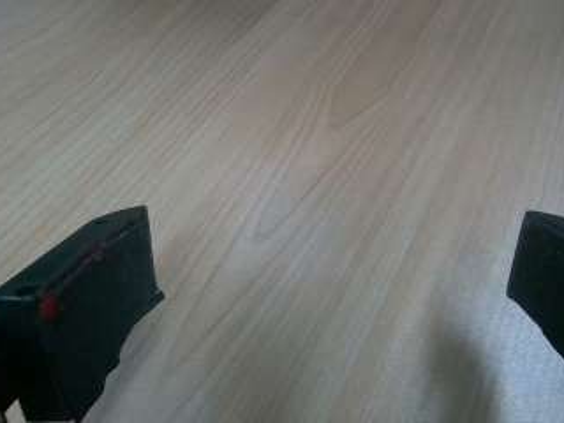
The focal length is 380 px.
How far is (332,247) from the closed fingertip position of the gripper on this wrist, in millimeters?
17

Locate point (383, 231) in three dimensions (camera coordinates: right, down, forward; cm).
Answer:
(3.5, 0.7, 13.0)

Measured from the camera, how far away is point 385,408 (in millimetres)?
100

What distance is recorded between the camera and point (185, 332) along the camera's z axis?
0.391ft

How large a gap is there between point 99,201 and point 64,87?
0.279ft

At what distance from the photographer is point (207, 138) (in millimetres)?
165

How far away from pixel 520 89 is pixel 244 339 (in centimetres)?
15.2

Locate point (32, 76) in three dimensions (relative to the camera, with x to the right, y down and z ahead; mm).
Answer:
(-133, -72, 208)

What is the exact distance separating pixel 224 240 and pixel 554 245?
0.318ft

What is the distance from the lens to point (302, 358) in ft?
0.36

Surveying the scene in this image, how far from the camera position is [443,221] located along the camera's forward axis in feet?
0.42

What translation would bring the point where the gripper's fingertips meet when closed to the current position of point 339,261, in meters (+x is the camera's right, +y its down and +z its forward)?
(0.005, 0.009, 0.013)

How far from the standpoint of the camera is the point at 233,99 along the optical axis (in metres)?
0.18

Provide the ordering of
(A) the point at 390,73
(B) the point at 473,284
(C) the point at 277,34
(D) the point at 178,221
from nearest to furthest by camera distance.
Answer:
(B) the point at 473,284 → (D) the point at 178,221 → (A) the point at 390,73 → (C) the point at 277,34

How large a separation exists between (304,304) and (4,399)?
0.254ft

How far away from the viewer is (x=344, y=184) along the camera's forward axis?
0.469ft

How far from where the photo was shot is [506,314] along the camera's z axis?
0.11 metres

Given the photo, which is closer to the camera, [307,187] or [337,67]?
[307,187]

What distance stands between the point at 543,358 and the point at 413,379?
0.04 metres

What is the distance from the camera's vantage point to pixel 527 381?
0.10 meters

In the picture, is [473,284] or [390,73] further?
[390,73]

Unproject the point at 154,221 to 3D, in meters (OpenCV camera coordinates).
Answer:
(-0.048, 0.004, 0.145)

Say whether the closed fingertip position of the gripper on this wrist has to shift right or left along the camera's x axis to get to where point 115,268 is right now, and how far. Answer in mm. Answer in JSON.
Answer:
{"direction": "left", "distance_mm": 47}

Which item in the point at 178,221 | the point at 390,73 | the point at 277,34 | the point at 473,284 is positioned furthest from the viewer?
the point at 277,34

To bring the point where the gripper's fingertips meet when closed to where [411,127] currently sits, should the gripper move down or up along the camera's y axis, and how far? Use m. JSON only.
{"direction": "up", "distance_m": 0.042}

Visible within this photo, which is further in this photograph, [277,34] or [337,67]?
[277,34]

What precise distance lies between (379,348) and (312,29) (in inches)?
6.50
